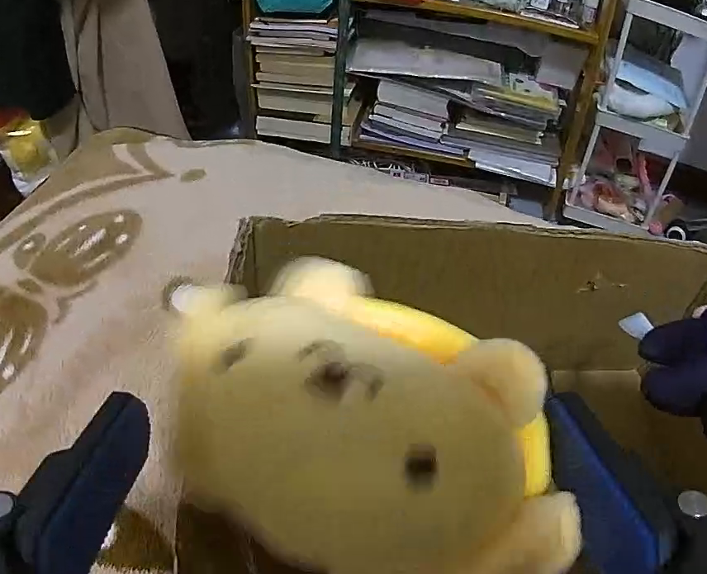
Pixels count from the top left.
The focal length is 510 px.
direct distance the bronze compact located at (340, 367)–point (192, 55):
not in the image
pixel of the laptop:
laptop not found
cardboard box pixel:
(476, 271)
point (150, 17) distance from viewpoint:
813 millimetres
